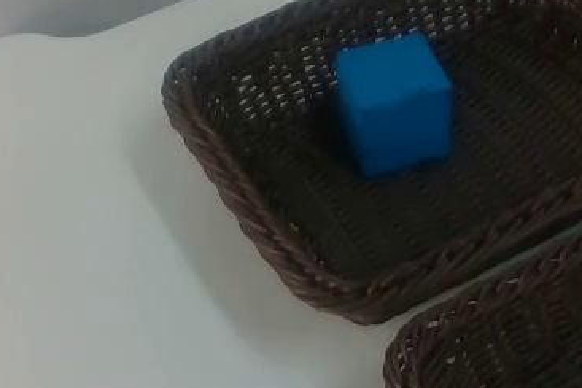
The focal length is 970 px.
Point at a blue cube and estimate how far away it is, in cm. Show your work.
Pixel: (395, 81)
Opposite edges: (382, 42), (412, 165)
Span in the image = sqrt((412 - 382)^2 + (165 - 42)^2) = 127 px
Physical span ≈ 6.8 cm
Distance = focal length * physical span / span in the image = 970 * 6.8 / 127 = 51.9 cm
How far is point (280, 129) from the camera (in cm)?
56.3
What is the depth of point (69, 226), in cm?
55.1
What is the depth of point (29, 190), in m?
0.57
